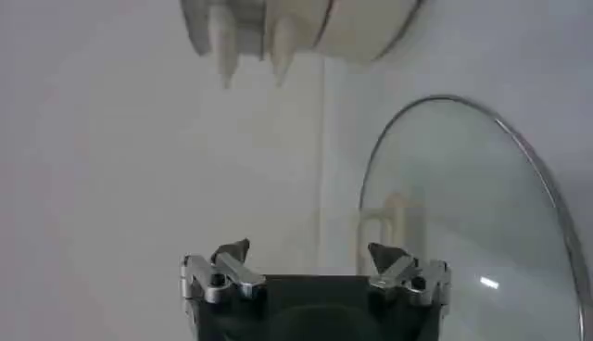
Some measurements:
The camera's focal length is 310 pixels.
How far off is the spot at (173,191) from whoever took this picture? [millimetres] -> 633 mm
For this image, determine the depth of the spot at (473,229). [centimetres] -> 22.6 cm
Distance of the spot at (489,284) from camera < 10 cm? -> nope
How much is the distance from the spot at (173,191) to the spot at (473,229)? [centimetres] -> 56.0 cm
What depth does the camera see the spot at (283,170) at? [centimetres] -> 66.5 cm
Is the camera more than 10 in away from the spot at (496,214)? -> nope
